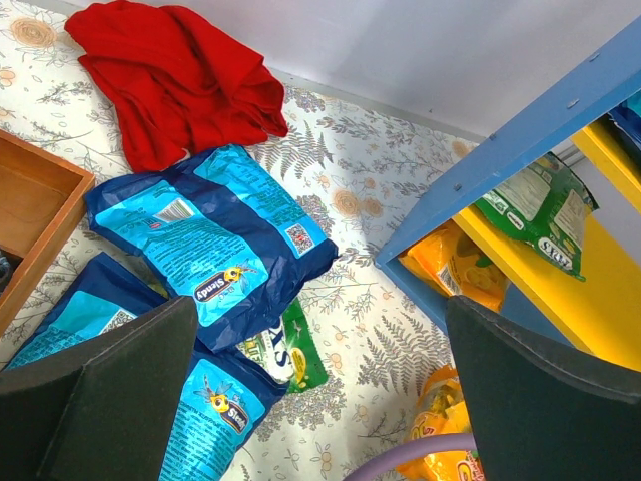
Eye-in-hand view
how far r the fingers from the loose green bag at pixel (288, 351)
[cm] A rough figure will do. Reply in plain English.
Distance is 28cm.
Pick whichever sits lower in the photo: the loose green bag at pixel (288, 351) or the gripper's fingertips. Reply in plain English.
In the photo, the loose green bag at pixel (288, 351) appears lower than the gripper's fingertips.
